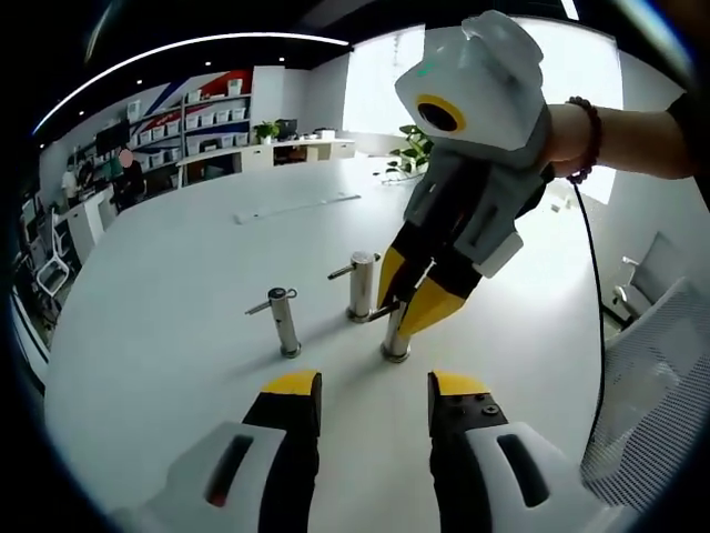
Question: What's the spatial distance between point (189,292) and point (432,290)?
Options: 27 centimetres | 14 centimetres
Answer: 27 centimetres

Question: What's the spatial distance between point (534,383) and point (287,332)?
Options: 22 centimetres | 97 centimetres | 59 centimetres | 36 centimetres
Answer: 22 centimetres

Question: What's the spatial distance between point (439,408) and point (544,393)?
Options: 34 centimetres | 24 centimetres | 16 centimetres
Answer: 16 centimetres

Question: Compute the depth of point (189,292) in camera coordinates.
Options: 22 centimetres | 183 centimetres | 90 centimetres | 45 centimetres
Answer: 22 centimetres

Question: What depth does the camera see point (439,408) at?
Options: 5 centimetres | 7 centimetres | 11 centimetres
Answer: 7 centimetres

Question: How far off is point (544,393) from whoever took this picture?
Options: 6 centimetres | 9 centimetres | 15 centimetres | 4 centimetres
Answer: 15 centimetres

